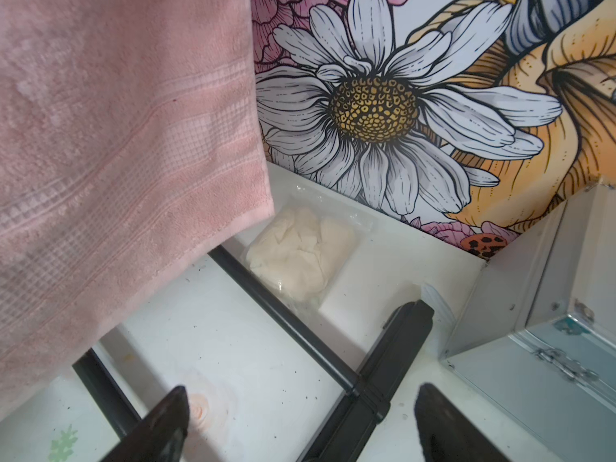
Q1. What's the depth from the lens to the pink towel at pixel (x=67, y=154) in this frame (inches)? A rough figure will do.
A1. Roughly 5 in.

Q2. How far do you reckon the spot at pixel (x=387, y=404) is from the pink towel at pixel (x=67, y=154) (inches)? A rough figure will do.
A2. Roughly 12 in.

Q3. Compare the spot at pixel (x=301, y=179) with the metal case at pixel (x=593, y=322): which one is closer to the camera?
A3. The metal case at pixel (x=593, y=322).

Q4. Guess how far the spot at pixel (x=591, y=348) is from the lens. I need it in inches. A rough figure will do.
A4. Roughly 7 in.

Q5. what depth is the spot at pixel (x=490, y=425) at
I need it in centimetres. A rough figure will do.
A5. Roughly 28 cm.

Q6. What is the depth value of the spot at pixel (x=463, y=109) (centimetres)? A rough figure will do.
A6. Roughly 29 cm.

